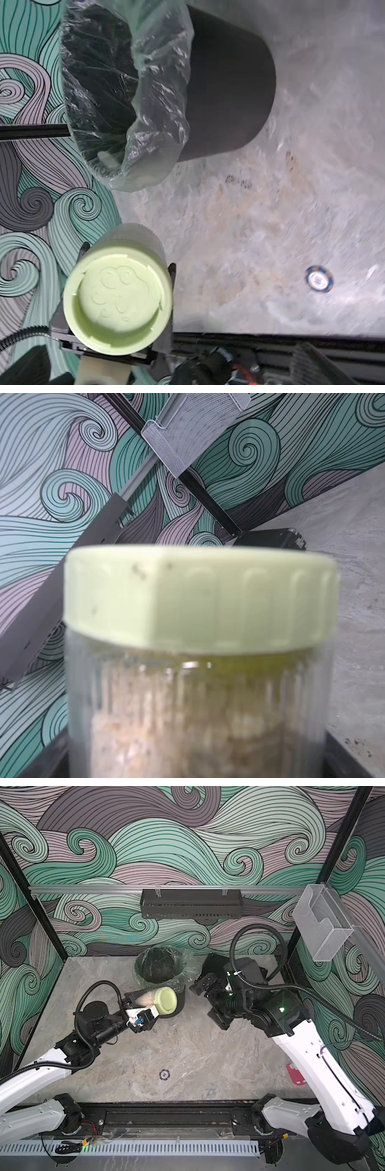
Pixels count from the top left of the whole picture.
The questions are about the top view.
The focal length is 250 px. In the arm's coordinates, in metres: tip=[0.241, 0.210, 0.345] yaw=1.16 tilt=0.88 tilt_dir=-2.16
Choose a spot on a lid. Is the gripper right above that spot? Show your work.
Lid: pixel (117, 301)
Where the gripper would land: (381, 201)
Gap right in the picture ≈ -0.088 m
Gap up in the picture ≈ -0.037 m
Picture right, in the arm's axes = (cos(yaw), sin(yaw)) = (cos(1.16), sin(1.16)) = (0.399, 0.917)
Picture up, in the arm's axes = (-sin(yaw), cos(yaw)) = (-0.917, 0.399)
Move = gap right * picture right + gap up * picture up = -0.088 * (0.399, 0.917) + (-0.037) * (-0.917, 0.399) = (-0.001, -0.095) m
Goal = tip + move = (0.241, 0.210) + (-0.001, -0.095) = (0.240, 0.115) m
Length of the move = sqrt((-0.001)^2 + (-0.095)^2) = 0.095 m
Lined up (within 0.02 m)? 0.095 >= 0.02, so no
